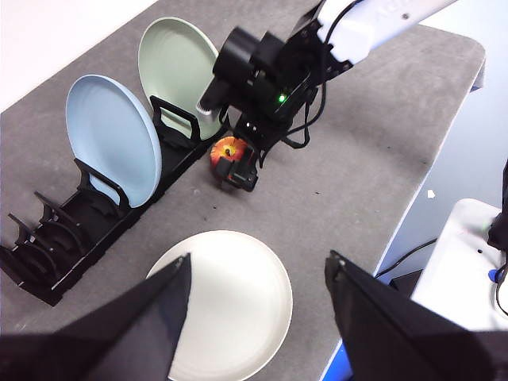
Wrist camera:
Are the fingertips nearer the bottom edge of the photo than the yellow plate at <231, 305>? No.
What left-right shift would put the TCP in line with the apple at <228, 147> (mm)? Left by 48mm.
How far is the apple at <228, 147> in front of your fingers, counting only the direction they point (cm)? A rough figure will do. 43cm.
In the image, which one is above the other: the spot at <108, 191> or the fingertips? The spot at <108, 191>.
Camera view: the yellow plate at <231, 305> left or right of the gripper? Left.
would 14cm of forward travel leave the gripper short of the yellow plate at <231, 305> Yes.
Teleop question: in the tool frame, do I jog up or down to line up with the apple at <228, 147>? Down.
